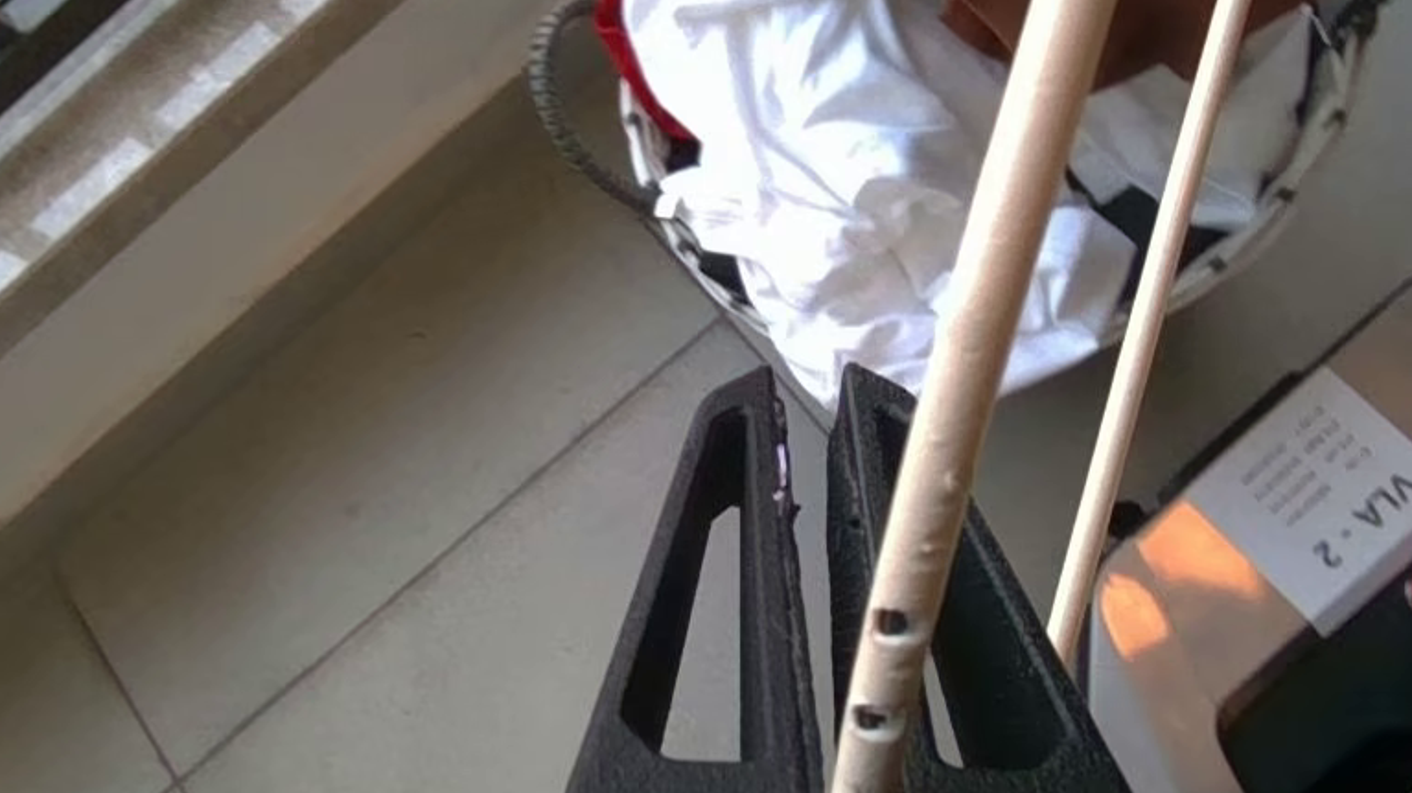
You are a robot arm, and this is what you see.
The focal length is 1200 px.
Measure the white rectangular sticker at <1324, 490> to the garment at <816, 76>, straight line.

334 millimetres

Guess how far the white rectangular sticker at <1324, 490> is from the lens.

611 millimetres

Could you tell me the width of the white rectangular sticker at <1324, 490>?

99 millimetres

